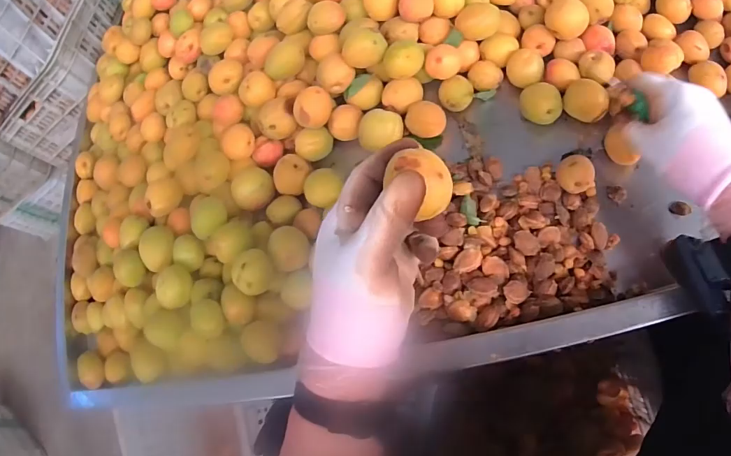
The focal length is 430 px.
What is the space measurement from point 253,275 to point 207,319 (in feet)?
0.25

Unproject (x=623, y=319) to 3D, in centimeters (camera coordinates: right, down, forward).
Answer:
(20.4, 7.5, 29.6)

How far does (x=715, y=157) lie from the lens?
217 millimetres

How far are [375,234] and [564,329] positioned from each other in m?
0.18

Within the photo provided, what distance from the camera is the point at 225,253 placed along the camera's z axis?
41.6 cm

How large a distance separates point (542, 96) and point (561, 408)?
440 mm

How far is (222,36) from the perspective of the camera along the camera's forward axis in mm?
515

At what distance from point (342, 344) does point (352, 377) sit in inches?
0.91

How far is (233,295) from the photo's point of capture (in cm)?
41.2

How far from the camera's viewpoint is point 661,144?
25.7 centimetres

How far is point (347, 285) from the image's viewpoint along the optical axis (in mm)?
251

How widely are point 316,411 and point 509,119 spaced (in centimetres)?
35.7

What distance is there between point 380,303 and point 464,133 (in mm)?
252

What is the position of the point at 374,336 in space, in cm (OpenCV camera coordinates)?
(0.4, 6.5, 25.6)

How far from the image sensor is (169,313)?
42.7 centimetres

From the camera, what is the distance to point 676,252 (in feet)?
0.86

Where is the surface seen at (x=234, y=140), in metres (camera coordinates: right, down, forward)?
(-0.148, -0.093, 0.450)

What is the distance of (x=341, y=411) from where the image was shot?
264 millimetres
